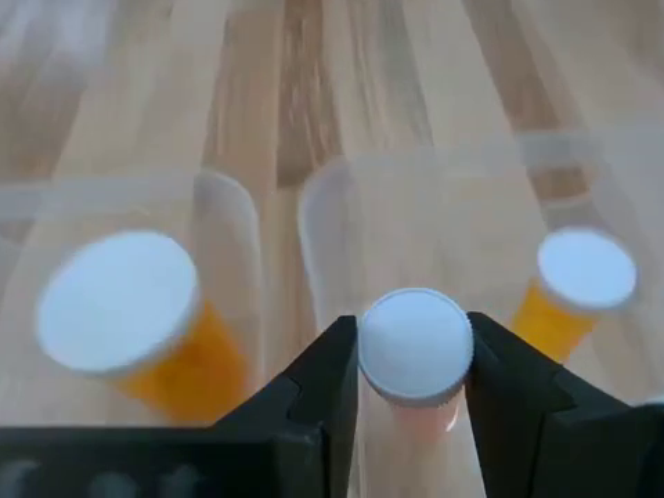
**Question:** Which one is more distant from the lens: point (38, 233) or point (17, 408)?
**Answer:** Point (38, 233) sits farther back.

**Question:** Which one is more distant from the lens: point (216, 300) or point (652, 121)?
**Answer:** Point (652, 121) sits farther back.

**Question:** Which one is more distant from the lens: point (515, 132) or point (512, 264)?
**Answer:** Point (515, 132) sits farther back.

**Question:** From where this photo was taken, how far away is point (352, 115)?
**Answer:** That's 26.7cm.

